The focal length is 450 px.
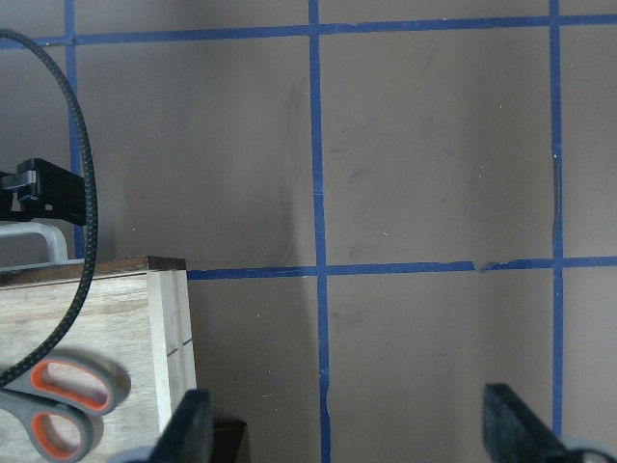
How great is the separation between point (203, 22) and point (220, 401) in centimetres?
38.0

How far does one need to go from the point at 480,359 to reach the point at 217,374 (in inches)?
10.56

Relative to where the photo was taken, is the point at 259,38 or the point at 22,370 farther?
the point at 259,38

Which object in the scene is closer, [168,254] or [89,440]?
[89,440]

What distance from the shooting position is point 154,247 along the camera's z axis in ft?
1.481

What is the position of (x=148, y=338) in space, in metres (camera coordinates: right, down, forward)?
(-0.123, 0.080, 0.342)

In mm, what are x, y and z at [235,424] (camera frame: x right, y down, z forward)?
(-76, 197, 460)

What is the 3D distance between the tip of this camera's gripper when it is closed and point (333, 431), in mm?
333

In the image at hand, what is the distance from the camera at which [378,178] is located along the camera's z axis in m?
0.445

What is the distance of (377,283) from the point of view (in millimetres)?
451

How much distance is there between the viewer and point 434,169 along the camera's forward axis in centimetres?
44.4

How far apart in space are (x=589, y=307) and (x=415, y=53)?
0.308m

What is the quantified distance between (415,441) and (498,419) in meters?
0.367

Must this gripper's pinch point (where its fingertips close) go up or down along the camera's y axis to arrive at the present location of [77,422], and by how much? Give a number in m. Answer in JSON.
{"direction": "down", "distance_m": 0.082}

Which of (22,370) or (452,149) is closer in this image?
(22,370)

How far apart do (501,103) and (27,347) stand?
1.541ft

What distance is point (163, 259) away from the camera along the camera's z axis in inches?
12.11

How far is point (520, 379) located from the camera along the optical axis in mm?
455

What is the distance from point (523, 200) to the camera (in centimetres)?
44.5

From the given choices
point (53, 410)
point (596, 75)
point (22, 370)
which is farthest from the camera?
point (596, 75)

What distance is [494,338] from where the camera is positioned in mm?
453

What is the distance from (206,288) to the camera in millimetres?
453

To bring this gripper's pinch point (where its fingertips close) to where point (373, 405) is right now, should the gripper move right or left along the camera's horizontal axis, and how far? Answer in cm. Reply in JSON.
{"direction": "right", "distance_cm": 5.3}

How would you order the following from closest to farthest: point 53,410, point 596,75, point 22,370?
point 22,370 < point 53,410 < point 596,75

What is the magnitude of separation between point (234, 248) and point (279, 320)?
86 mm

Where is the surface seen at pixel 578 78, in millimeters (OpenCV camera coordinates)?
(264, -152, 437)

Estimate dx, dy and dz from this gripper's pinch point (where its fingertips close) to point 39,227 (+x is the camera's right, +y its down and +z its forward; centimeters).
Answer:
(-20.2, -6.2, 15.2)
